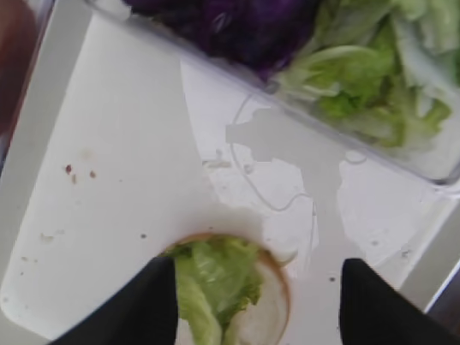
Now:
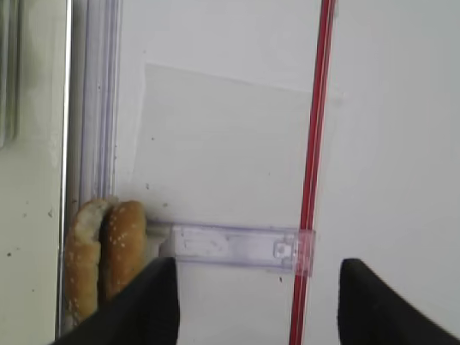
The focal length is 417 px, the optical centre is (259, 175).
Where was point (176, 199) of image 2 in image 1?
out of view
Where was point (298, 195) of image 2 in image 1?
out of view
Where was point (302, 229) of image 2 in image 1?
out of view
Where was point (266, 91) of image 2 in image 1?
out of view
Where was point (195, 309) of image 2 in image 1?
out of view
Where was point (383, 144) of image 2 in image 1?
out of view
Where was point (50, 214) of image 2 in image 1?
[406, 253]
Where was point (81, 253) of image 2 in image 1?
out of view
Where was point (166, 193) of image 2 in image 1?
out of view
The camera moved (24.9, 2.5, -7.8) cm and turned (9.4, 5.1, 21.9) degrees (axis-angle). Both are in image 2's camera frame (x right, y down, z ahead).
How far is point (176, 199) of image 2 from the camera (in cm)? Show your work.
Match in image 1: out of view, so can't triangulate
Depth by eye ≈ 33.5 cm
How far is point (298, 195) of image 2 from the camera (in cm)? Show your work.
Match in image 1: out of view, so can't triangulate
Depth by eye ≈ 34.1 cm
